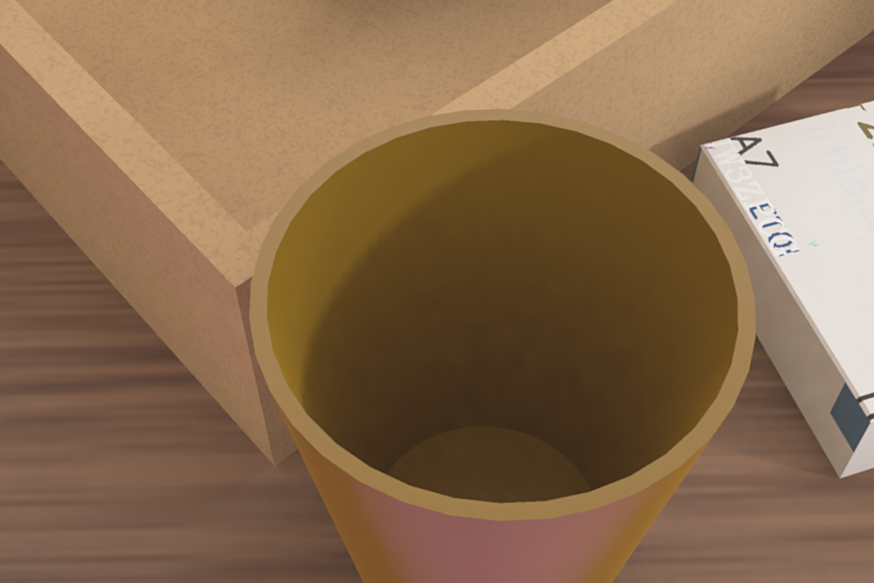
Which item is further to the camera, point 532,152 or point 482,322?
point 482,322

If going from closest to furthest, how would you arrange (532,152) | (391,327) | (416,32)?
(532,152)
(391,327)
(416,32)

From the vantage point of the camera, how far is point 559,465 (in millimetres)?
307

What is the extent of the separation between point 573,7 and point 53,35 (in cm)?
16.8

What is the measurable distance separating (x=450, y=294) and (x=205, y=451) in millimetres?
81

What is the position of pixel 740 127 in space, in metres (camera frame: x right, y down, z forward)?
(0.092, -0.050, 0.380)

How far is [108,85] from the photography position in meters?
0.386

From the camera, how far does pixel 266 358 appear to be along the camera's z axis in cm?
21.1

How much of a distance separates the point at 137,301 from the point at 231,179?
51 millimetres

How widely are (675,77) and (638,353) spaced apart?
96mm

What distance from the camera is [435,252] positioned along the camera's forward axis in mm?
267

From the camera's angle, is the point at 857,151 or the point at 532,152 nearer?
the point at 532,152

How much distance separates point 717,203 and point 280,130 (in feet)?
0.429

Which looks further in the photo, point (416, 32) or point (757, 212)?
point (416, 32)

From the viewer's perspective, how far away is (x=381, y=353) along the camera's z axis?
0.279m

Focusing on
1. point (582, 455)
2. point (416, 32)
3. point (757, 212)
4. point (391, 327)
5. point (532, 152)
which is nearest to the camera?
point (532, 152)

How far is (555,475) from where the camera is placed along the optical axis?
0.305 m

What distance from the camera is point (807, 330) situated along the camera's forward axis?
305 millimetres

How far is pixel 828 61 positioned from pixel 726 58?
0.231ft

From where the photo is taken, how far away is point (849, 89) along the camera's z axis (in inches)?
15.32

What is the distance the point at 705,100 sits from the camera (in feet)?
1.147

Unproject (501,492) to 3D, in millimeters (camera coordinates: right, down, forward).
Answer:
(16, 49, 303)

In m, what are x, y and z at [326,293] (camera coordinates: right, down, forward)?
(-0.022, 0.000, 0.250)
